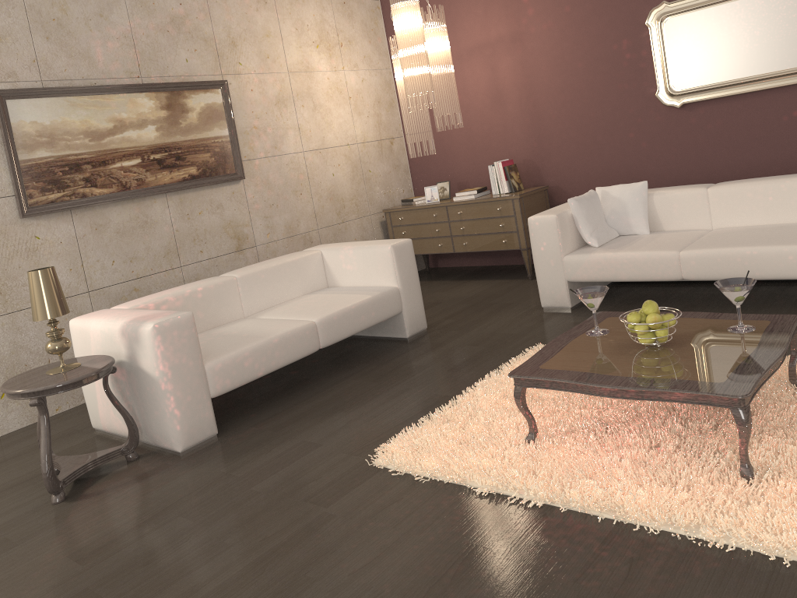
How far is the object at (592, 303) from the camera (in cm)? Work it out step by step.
Edge pixels: (591, 285), (591, 335)
True span ≈ 21.8 cm
Span in pixels = 335 - 285 = 50 px
Focal length ≈ 690 px
Distance from the camera = focal length × true span / span in pixels = 690 × 21.8 / 50 = 300.8 cm
